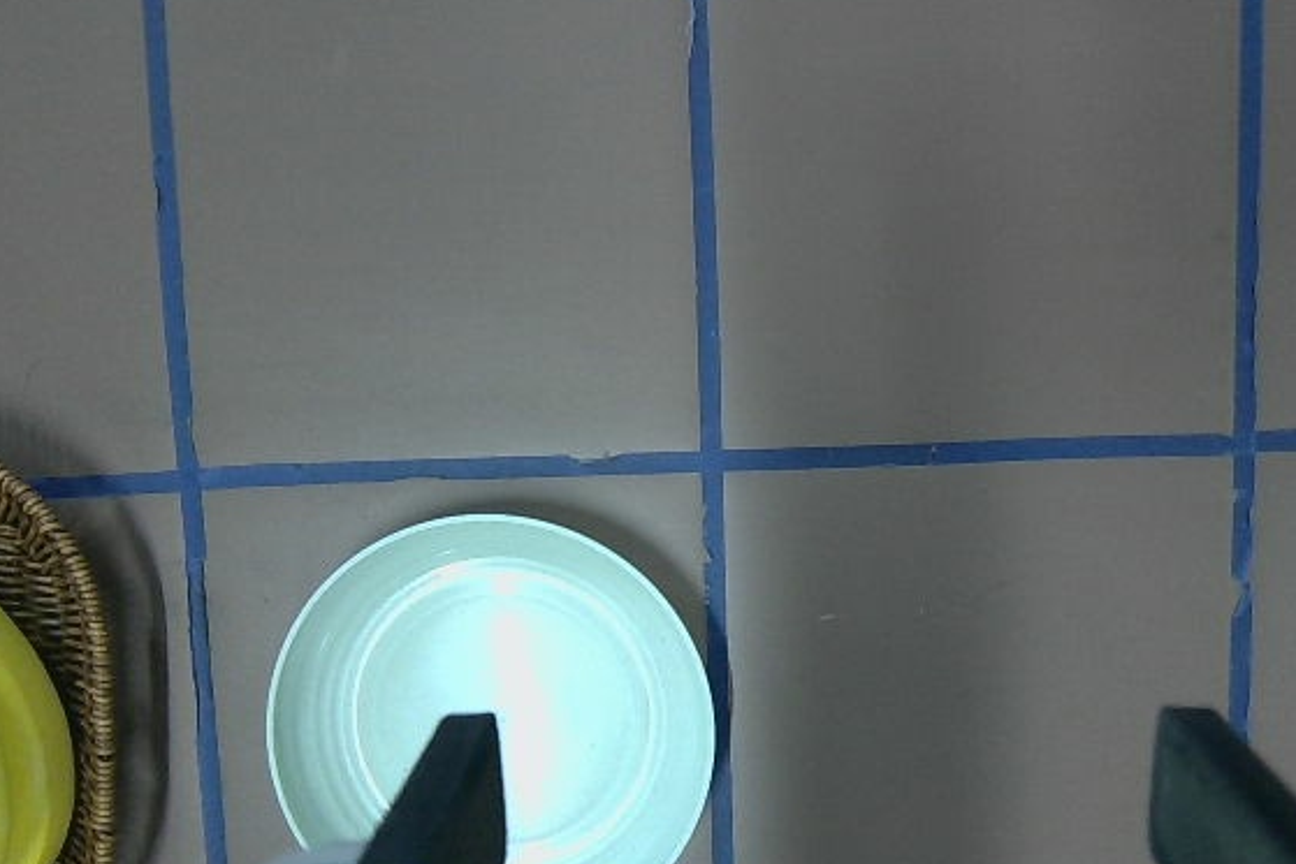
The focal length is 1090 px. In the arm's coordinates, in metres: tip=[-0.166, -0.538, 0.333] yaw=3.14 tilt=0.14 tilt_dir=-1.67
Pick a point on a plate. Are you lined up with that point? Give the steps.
Plate: at (594, 728)
Going straight down, the gripper lands at: (781, 515)
Offset right in the picture ≈ -0.086 m
Offset up in the picture ≈ -0.095 m
Picture right, in the arm's axes = (cos(yaw), sin(yaw)) = (cos(3.14), sin(3.14)) = (-1.000, 0.002)
Picture up, in the arm's axes = (-sin(yaw), cos(yaw)) = (-0.002, -1.000)
Move = offset right * picture right + offset up * picture up = -0.086 * (-1.000, 0.002) + (-0.095) * (-0.002, -1.000) = (0.086, 0.095) m
Target = tip + move = (-0.166, -0.538) + (0.086, 0.095) = (-0.080, -0.443) m
Length of the move = sqrt(0.086^2 + 0.095^2) = 0.128 m
Lined up (within 0.02 m)? 0.128 >= 0.02, so no
